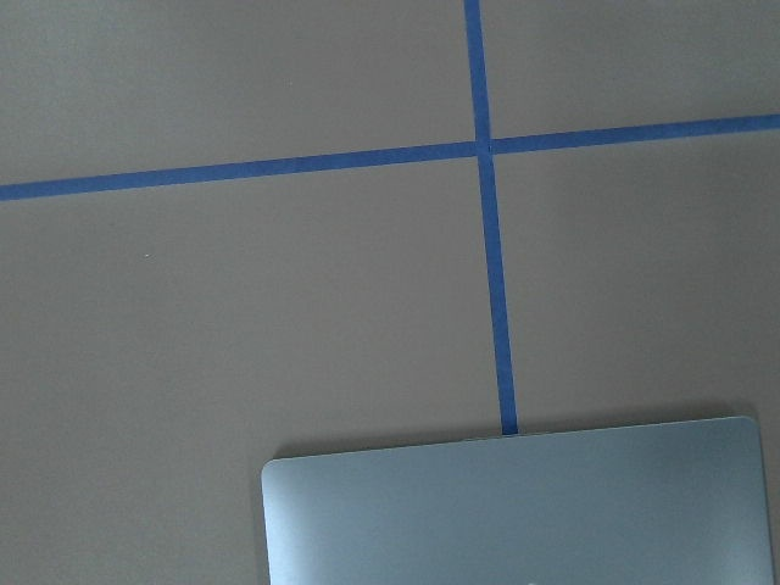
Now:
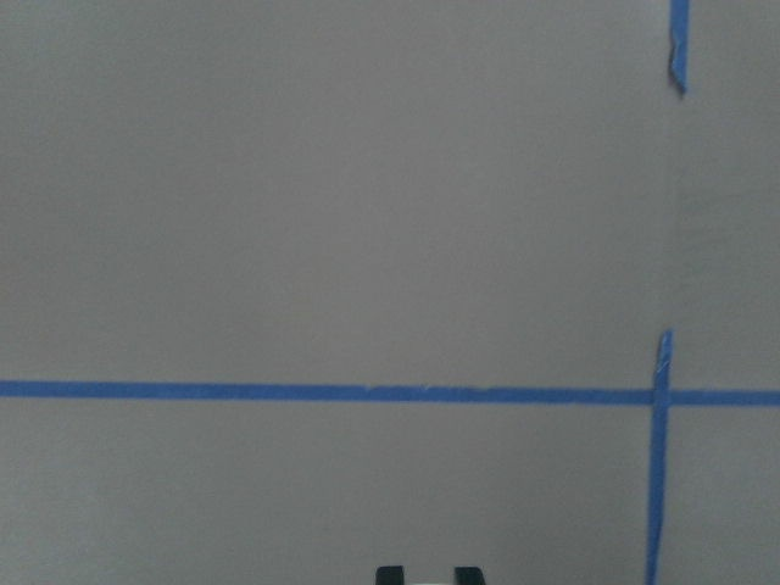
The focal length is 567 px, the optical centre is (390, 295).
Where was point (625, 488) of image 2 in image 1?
out of view
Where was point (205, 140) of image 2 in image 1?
out of view
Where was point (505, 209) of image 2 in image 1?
out of view
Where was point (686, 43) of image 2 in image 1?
out of view
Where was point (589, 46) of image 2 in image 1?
out of view
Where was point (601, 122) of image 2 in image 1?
out of view
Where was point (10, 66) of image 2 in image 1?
out of view
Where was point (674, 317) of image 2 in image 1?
out of view
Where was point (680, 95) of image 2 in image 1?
out of view
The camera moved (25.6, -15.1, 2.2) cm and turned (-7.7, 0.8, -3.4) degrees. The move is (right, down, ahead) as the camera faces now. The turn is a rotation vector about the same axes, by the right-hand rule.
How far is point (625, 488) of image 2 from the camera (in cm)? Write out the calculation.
Same point in image 1: out of view, so can't triangulate
Depth ≈ 32.8 cm
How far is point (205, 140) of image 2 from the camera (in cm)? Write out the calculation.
Same point in image 1: out of view, so can't triangulate
Depth ≈ 31.3 cm
